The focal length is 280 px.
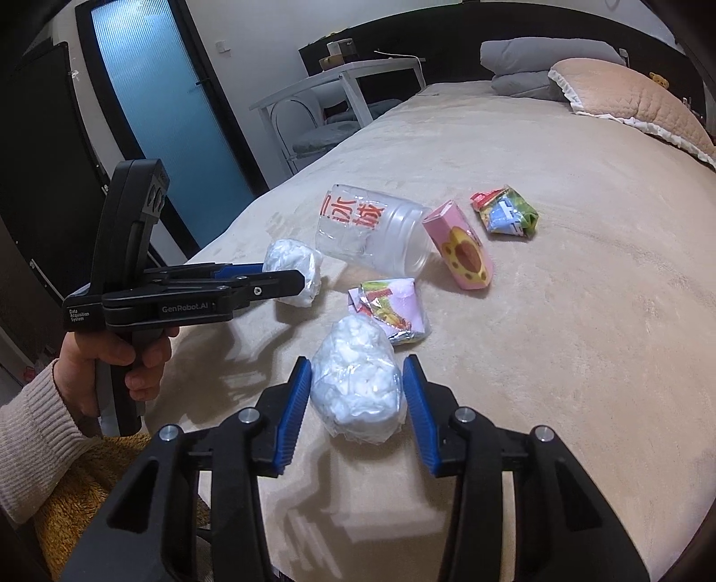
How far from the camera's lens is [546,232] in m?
0.20

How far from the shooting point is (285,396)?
0.09 meters

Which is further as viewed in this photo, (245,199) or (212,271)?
(245,199)

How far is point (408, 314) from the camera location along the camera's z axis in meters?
0.17

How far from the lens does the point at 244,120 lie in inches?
51.98

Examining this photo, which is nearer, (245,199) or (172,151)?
(172,151)

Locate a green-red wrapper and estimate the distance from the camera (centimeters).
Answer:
(505, 212), 20.0 centimeters

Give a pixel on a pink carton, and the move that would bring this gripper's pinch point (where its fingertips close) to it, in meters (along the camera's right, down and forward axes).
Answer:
(461, 252), offset (0.069, -0.066, 0.042)

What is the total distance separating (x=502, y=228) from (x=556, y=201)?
0.324 ft

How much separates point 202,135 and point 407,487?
5.524 ft

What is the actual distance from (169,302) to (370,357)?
0.11m

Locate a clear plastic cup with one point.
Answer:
[373,237]

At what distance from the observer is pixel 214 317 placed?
5.33 inches

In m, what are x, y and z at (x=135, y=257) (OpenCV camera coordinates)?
(-0.138, -0.025, 0.131)

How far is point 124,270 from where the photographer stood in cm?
12.1

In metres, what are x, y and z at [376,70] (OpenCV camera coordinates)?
(0.094, -0.969, 0.879)

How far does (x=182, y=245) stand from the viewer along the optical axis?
1.23m

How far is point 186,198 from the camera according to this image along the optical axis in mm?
1198

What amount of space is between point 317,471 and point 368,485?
0.03m

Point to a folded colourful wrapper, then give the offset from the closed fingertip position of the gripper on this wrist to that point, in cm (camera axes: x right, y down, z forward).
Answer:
[391, 308], offset (2.3, -2.9, 4.6)

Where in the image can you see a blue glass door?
(165,112)

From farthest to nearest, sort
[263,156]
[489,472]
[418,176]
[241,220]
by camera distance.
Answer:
[263,156] > [241,220] > [418,176] > [489,472]
